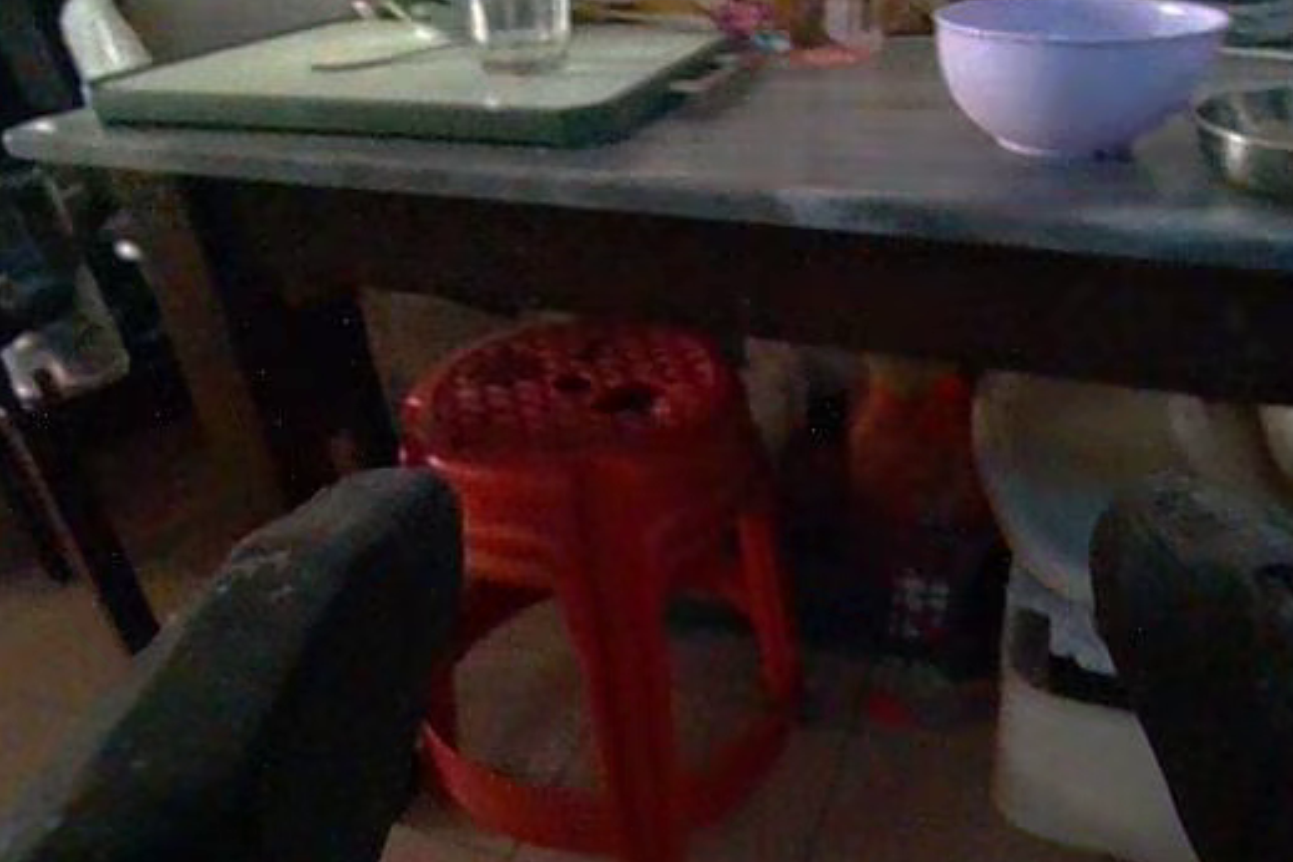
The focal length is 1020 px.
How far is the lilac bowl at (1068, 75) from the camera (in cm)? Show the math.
Actual span ≈ 11.3 cm
Edge pixels: (945, 75), (1202, 75)
Apparent span = 1202 − 945 = 257 px
Distance = focal length × actual span / apparent span = 1020 × 11.3 / 257 = 44.8 cm
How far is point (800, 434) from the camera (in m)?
1.090
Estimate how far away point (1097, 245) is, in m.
0.427
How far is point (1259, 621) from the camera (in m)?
0.072
